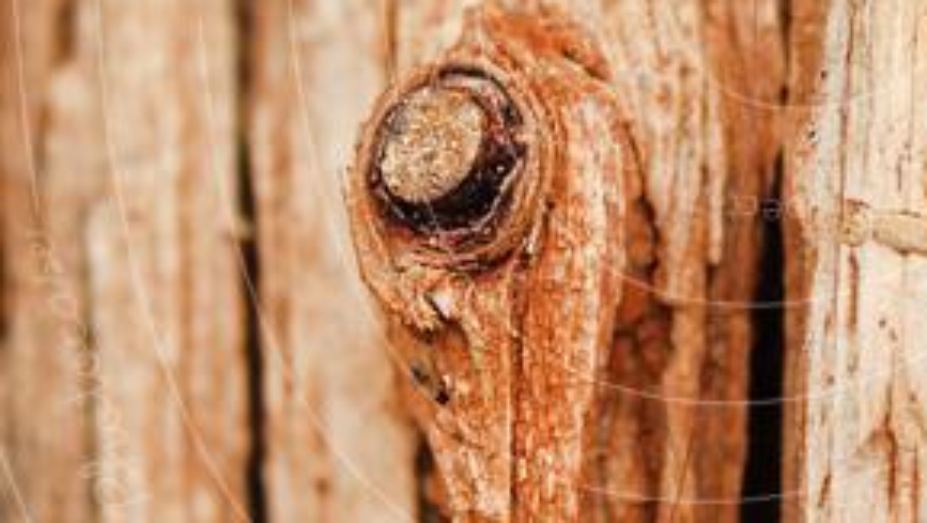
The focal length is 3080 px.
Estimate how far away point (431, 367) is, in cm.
25.5
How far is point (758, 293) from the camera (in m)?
0.256
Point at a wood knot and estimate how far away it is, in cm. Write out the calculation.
Pixel: (447, 152)
Endpoints: (408, 229), (489, 75)
Size in the image = sqrt((489 - 408)^2 + (229 - 75)^2) = 174 px
True size ≈ 1.4 cm
Depth = focal length * true size / size in the image = 3080 * 1.4 / 174 = 24.8 cm
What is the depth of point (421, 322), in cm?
25.3
